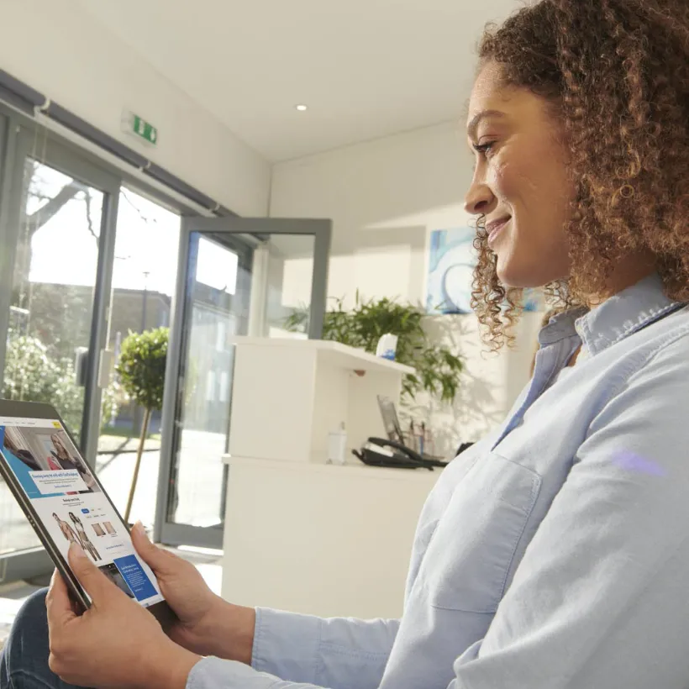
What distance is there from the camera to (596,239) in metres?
0.77

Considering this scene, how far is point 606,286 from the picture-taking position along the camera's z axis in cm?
82

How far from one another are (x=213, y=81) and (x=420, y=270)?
1904mm

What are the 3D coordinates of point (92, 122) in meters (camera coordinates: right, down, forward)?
(-1.22, -1.08, 3.79)

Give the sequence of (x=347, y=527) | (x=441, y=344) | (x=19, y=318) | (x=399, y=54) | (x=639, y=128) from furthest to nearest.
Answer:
1. (x=441, y=344)
2. (x=399, y=54)
3. (x=19, y=318)
4. (x=347, y=527)
5. (x=639, y=128)

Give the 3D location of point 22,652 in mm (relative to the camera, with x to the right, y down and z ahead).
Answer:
(-368, 352, 892)

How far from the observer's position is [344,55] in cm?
438

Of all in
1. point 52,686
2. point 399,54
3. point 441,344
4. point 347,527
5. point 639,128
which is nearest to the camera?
point 639,128

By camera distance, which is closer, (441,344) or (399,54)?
(399,54)

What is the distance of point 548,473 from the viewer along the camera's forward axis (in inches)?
25.8

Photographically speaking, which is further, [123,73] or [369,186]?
[369,186]

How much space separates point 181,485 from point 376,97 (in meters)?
2.80

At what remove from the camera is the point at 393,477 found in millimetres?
2314

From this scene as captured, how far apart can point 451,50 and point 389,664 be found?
4.24 meters

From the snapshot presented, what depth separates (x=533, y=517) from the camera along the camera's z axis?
25.8 inches

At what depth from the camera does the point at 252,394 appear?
7.85 feet

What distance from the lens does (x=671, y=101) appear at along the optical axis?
0.74 meters

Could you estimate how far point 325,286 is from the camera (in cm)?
487

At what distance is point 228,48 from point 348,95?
98 cm

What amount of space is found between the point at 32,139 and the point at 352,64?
72.9 inches

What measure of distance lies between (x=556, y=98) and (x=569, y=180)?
0.30 ft

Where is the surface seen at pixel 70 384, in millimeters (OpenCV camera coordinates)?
(-1420, 207, 4039)

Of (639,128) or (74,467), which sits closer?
(639,128)
